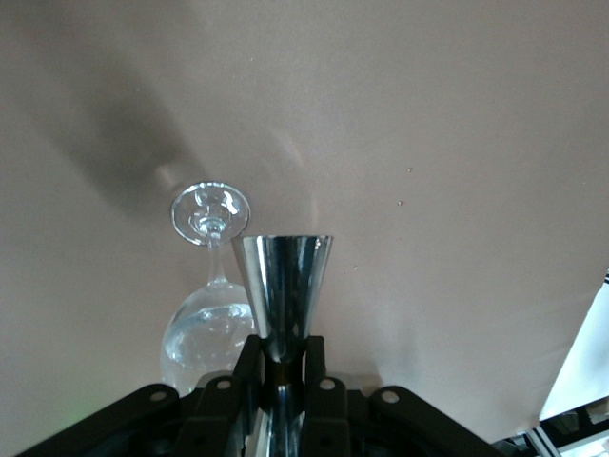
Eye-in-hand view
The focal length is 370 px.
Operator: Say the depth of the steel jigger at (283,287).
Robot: Estimated at 13.4cm.
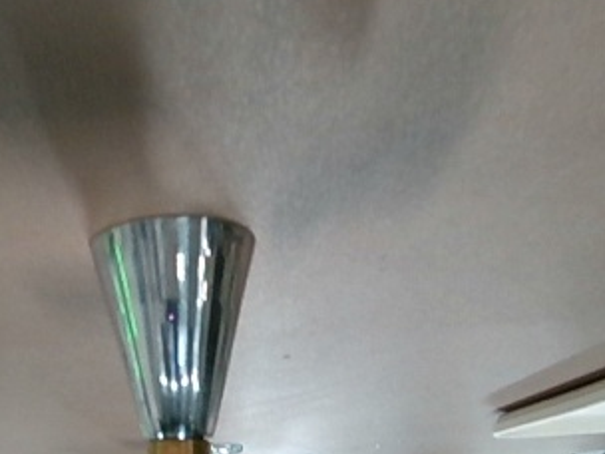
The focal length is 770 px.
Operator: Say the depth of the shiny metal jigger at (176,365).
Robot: Estimated at 17.1cm.
